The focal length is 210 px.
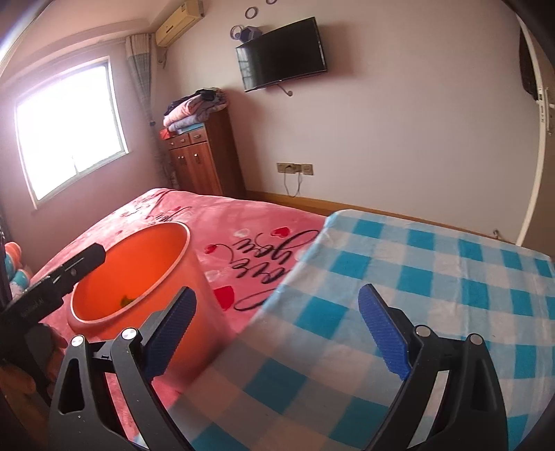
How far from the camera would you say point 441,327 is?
0.654 ft

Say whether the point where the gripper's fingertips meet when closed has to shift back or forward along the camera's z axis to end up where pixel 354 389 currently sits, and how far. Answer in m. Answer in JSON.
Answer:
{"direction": "forward", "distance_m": 0.046}

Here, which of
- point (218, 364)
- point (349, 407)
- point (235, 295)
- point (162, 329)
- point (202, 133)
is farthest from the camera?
point (202, 133)

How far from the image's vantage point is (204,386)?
201 millimetres

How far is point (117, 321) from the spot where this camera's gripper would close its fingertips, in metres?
0.162

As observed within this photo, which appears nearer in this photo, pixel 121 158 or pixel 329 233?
pixel 329 233

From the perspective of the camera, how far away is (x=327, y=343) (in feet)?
0.767

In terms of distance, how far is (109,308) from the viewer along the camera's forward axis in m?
0.252

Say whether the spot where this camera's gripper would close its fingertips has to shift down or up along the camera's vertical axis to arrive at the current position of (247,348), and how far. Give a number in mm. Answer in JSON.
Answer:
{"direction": "down", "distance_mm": 119}

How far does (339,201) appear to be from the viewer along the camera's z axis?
164.2 centimetres

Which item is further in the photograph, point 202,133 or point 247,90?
point 202,133

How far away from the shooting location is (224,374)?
0.709 feet

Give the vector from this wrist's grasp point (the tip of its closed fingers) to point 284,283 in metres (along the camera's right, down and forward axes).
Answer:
(0.007, 0.050, 0.205)

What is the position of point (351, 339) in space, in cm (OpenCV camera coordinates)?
(9.0, 13.7, 23.1)

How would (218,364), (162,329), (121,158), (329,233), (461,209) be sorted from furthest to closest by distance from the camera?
(121,158) > (461,209) > (329,233) > (218,364) > (162,329)

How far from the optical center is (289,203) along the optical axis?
6.387 ft

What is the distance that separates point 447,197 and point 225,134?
193.1 centimetres

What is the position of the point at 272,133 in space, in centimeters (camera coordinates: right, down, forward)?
(-5.9, -80.7, 166.5)

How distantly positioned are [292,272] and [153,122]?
2703 mm

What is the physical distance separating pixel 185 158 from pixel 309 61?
1616 millimetres

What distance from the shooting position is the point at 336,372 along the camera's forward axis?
19.8 centimetres

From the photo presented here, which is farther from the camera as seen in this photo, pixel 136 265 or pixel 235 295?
pixel 235 295

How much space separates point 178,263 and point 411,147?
1.385 metres

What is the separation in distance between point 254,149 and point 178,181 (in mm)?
1199

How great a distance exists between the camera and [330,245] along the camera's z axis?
39.0cm

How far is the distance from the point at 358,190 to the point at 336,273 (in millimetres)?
1310

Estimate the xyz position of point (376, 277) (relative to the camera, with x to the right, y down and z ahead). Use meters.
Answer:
(0.152, 0.075, 0.306)
